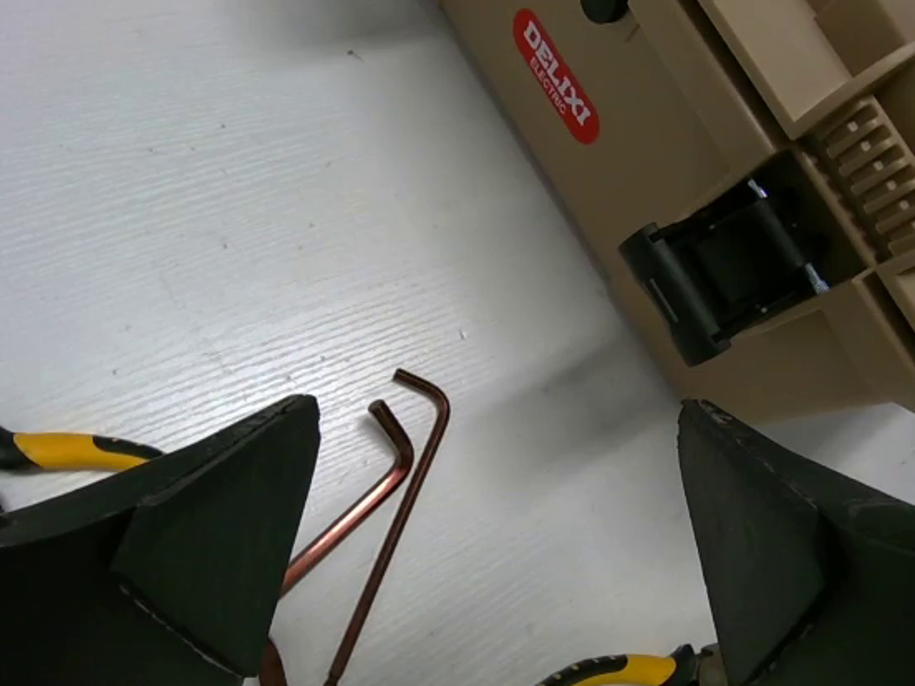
> Estimate from the photo: is the black latch @ (731, 265) within 6 centimetres of the gripper's fingertips in a straight line? Return a boolean.
false
> Based on the image, should the gripper go left or right to retreat from the pliers @ (693, 676)?
left
> Against the black latch @ (731, 265), is the pliers @ (693, 676) down or up in the picture?
down
